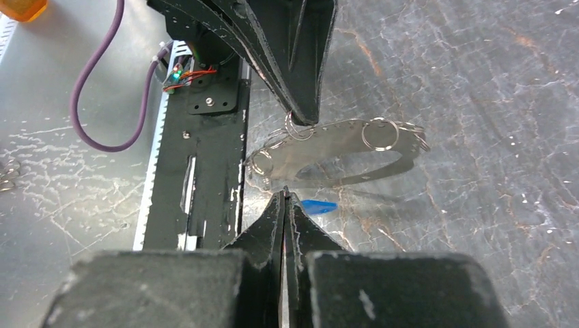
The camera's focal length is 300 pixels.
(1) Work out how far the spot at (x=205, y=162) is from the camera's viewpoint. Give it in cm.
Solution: 36.4 centimeters.
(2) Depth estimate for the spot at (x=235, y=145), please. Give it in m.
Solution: 0.366 meters.
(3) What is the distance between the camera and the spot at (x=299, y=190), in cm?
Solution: 33.1 centimeters.
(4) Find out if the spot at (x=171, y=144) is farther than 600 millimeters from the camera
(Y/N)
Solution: N.
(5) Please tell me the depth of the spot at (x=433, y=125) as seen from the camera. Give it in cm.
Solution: 32.7 centimeters.
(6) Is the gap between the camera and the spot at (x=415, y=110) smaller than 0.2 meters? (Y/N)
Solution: N.
